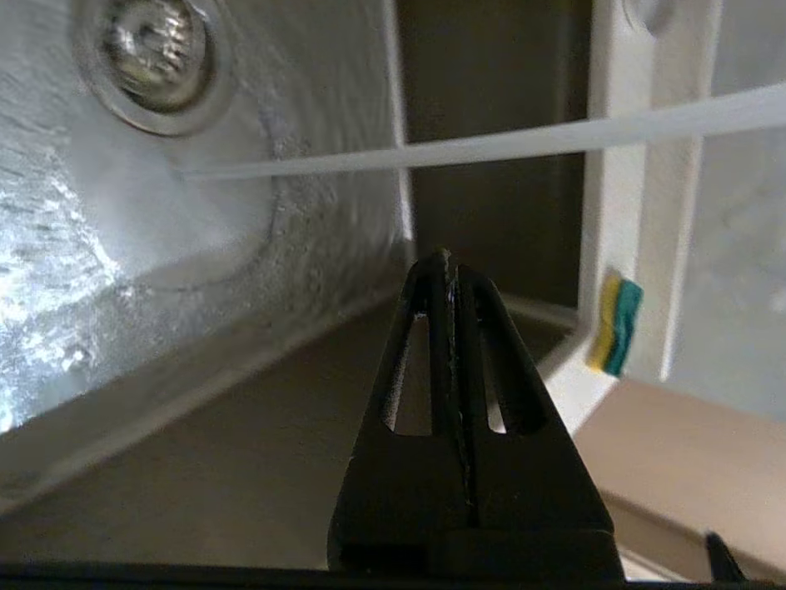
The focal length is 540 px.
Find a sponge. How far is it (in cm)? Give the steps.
Position in the image: (615, 326)
Edges: (603, 371), (625, 277)
Span in the image = √((625 - 603)² + (371 - 277)²) = 97 px
Physical span ≈ 9.5 cm
Distance from the camera = focal length · physical span / span in the image = 540 · 9.5 / 97 = 52.9 cm
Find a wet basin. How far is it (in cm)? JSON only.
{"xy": [109, 207], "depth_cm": 41.4}
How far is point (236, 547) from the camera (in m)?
0.33
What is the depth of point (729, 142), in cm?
50.0
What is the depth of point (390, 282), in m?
0.65
